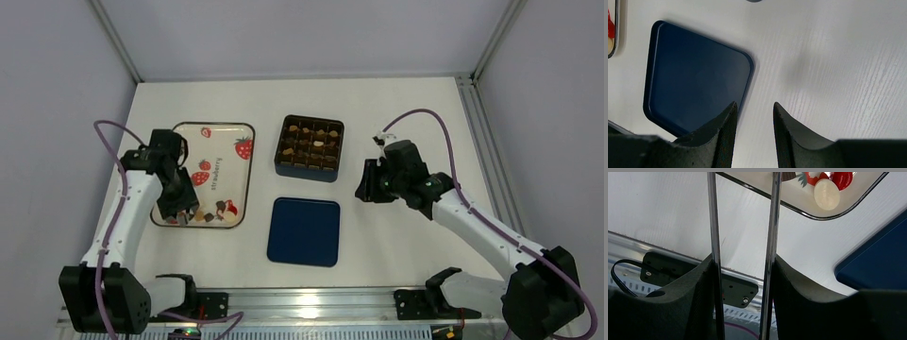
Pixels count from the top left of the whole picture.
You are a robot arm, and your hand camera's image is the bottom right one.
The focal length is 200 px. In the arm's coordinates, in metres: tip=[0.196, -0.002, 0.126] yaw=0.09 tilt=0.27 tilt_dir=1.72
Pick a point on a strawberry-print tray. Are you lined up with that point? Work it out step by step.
Strawberry-print tray: pixel (797, 206)
Spot straight below the gripper: (745, 193)
Offset right in the picture ≈ 0.064 m
Offset up in the picture ≈ -0.012 m
Picture right, in the arm's axes = (cos(yaw), sin(yaw)) = (cos(0.09), sin(0.09)) = (0.996, 0.090)
Picture up, in the arm's axes = (-sin(yaw), cos(yaw)) = (-0.090, 0.996)
Move = offset right * picture right + offset up * picture up = 0.064 * (0.996, 0.090) + (-0.012) * (-0.090, 0.996) = (0.065, -0.006) m
Goal = tip + move = (0.196, -0.002) + (0.065, -0.006) = (0.261, -0.008) m
Distance to move = sqrt(0.065^2 + (-0.006)^2) = 0.065 m
Lined up (within 0.02 m)? 0.065 >= 0.02, so no
